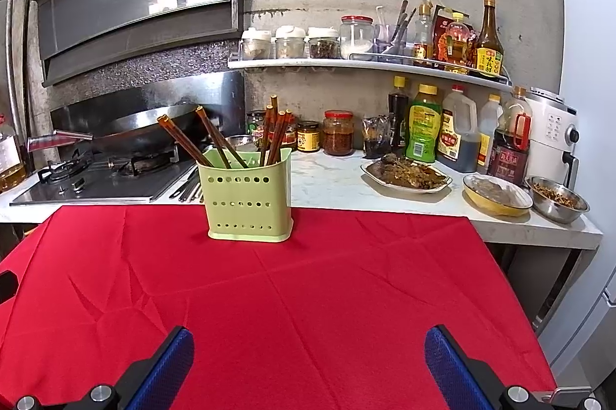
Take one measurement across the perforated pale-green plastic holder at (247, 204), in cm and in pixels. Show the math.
Real size: about 13.9 cm
Edge pixels: (203, 197), (290, 195)
Size in pixels = sqrt((290 - 203)^2 + (197 - 195)^2) = 87 px
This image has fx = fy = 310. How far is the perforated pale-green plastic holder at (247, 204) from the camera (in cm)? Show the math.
Distance = focal length * real size / size in pixels = 310 * 13.9 / 87 = 49.5 cm
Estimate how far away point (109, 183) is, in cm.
72.2
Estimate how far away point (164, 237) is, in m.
0.509
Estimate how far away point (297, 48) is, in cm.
70.6
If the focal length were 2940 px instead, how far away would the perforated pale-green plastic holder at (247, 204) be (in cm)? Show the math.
Distance = focal length * real size / size in pixels = 2940 * 13.9 / 87 = 469.7 cm
